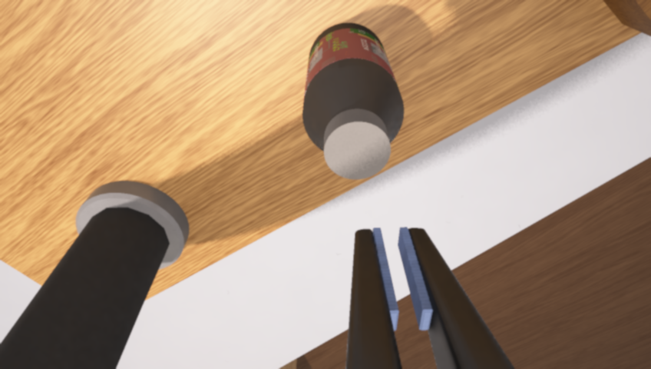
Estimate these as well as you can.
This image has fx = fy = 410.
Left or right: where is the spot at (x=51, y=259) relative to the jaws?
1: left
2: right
1
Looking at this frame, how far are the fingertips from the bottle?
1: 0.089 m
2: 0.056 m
1
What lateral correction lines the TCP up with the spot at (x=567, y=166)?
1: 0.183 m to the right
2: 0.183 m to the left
1
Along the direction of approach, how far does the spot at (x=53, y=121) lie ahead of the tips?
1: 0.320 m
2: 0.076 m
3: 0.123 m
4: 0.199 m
4
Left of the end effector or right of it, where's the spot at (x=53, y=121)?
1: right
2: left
2
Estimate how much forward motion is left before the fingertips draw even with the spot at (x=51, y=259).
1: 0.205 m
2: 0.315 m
1
